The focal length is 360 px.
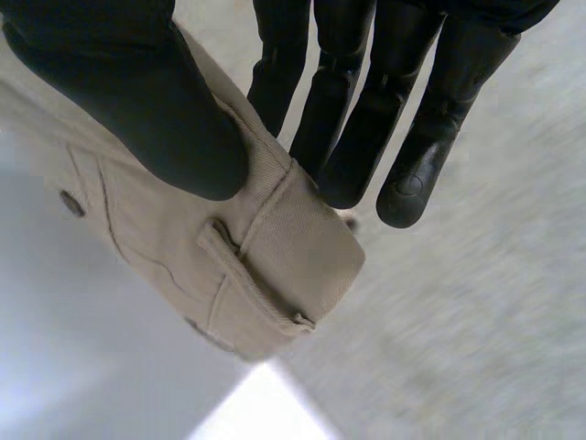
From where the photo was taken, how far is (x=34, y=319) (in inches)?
13.20

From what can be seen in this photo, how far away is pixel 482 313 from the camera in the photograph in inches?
19.69

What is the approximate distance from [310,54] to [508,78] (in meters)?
0.296

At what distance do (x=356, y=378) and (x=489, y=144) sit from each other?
393mm

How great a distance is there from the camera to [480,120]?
0.512 m

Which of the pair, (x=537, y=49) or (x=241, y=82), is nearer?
(x=537, y=49)

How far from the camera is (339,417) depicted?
549 mm

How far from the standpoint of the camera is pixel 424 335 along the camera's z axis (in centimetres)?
52.0

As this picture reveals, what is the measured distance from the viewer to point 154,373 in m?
0.398

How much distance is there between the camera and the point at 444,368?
51.0 centimetres

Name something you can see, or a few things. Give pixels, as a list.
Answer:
- button [71,203]

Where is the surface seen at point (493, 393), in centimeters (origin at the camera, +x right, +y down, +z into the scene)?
(28.0, 24.3, 49.2)

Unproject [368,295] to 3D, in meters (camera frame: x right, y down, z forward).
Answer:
(0.119, 0.119, 0.545)

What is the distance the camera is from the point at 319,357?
562mm

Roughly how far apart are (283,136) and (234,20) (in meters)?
0.232

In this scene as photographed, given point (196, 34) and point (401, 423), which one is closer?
point (401, 423)

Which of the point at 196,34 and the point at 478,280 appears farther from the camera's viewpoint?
the point at 196,34

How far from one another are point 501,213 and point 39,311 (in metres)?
0.565
